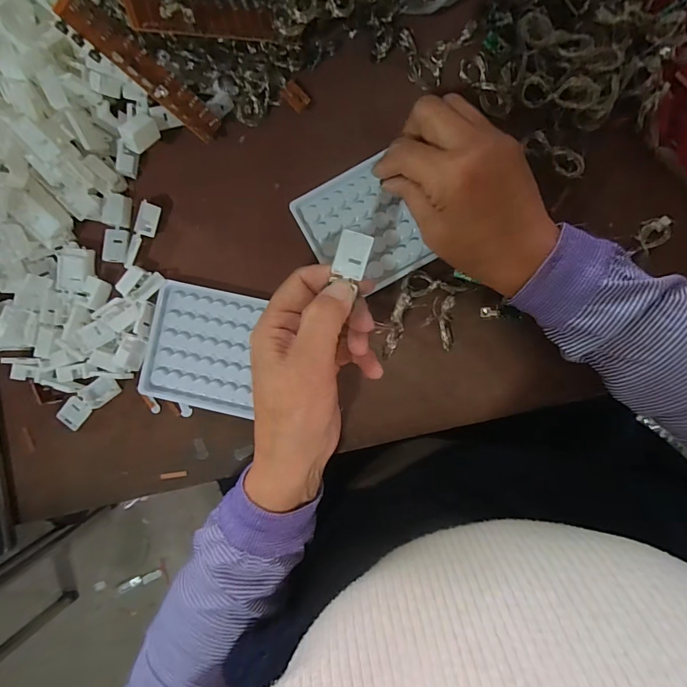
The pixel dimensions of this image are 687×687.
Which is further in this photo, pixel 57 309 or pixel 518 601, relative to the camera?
pixel 57 309

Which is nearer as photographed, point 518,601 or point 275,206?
point 518,601

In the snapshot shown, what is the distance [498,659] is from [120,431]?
0.999ft

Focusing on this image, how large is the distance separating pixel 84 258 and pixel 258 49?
0.705 feet

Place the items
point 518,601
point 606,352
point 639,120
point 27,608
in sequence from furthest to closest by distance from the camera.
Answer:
point 27,608, point 639,120, point 606,352, point 518,601

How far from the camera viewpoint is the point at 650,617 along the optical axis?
0.627ft

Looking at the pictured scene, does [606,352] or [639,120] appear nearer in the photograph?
[606,352]

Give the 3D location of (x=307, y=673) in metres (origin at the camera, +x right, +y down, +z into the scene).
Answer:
(-0.018, 0.168, 0.208)

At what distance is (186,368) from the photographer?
12.80 inches

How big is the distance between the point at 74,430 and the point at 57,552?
1.022 metres

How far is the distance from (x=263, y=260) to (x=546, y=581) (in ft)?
0.923

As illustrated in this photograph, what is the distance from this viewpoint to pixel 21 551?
0.855 m

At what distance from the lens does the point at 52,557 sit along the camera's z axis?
1059 millimetres

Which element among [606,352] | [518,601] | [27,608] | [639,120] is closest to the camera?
[518,601]

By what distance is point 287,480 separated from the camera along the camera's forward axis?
24.3 cm

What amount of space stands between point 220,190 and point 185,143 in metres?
0.050

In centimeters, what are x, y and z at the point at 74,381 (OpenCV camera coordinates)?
(-22.0, 3.0, 32.5)

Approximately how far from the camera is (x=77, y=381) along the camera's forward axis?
322 millimetres

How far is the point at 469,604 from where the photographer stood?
0.222m

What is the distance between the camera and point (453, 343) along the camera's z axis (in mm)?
321

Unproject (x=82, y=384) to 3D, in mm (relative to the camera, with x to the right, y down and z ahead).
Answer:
(-215, 33, 327)

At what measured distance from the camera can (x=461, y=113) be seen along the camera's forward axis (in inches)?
9.96

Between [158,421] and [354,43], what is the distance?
1.153 feet
